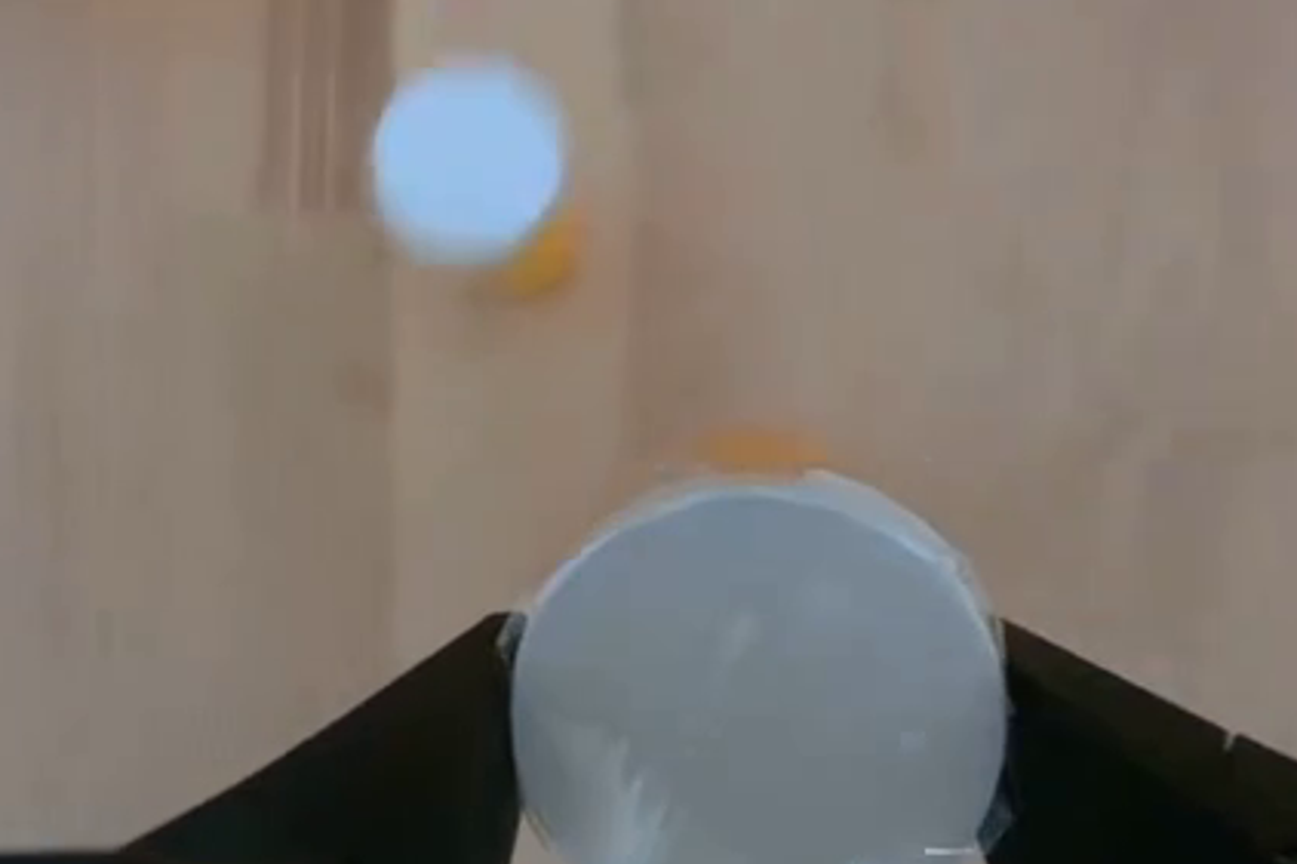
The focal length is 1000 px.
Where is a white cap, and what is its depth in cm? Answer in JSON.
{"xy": [468, 124], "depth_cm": 13.3}
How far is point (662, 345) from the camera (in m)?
0.195
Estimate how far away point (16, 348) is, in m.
0.199
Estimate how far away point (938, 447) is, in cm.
19.4
